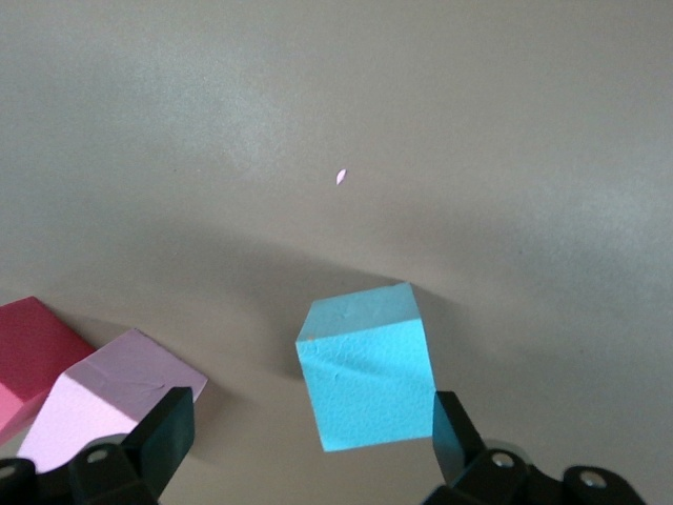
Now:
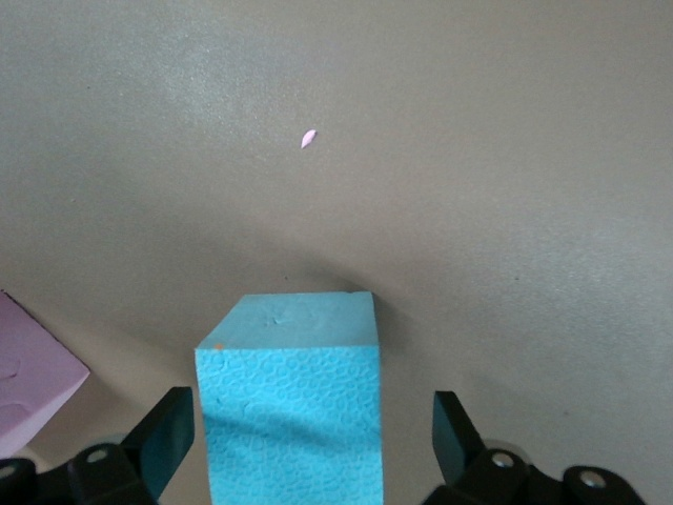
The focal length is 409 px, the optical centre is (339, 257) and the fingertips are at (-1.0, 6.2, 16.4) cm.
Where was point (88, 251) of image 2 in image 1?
[192, 289]
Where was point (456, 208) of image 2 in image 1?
[463, 207]
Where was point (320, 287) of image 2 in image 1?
[369, 286]
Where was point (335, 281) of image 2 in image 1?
[380, 279]
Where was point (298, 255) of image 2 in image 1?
[348, 264]
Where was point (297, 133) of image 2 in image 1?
[332, 174]
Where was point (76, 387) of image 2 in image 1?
[199, 392]
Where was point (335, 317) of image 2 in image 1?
[386, 305]
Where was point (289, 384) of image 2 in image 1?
[363, 356]
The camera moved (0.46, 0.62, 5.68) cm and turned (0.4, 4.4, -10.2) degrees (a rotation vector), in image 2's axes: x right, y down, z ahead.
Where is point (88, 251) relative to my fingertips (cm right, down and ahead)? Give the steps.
Same point in image 1: (192, 289)
Lens distortion: small
Without the rotation = (192, 289) rotated by (-0.4, -4.4, 10.2) degrees = (152, 263)
Parallax in x = 152 - 88 = 64 px
Pixels from centre = 152 - 339 = -187 px
Depth = (focal length * move right - pixels from centre * move ahead) / parallax = (409 * 0.46 - (-187) * 5.68) / 64 = (188.14 - (-1062.16)) / 64 = 1250.3 / 64 = 19.5 cm
Right of the camera: about -12.1 cm
Down from the camera: about -0.2 cm
From the fingertips = (right, down, depth) - fingertips = (-12.1, -0.2, 19.5) - (-1.0, 6.2, 16.4) = (-11.1, -6.4, 3.1) cm
Between the fingers? no
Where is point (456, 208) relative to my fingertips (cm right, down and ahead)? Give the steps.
Same point in image 1: (463, 207)
Lens distortion: small
Without the rotation = (463, 207) rotated by (-0.4, -4.4, 10.2) degrees = (436, 230)
Parallax in y = 230 - 208 = 22 px
Pixels from centre = 230 - 257 = -27 px
Depth = (focal length * move down - pixels from centre * move ahead) / parallax = (409 * 0.62 - (-27) * 5.68) / 22 = (253.58 - (-153.36)) / 22 = 406.94 / 22 = 18.5 cm
Right of the camera = (x - centre x) * depth / focal length = (456 - 339) * 18.5 / 409 = 5.3 cm
Down from the camera = (y - centre y) * depth / focal length = (208 - 257) * 18.5 / 409 = -2.2 cm
From the fingertips = (right, down, depth) - fingertips = (5.3, -2.2, 18.5) - (-1.0, 6.2, 16.4) = (6.3, -8.4, 2.1) cm
Between the fingers? no
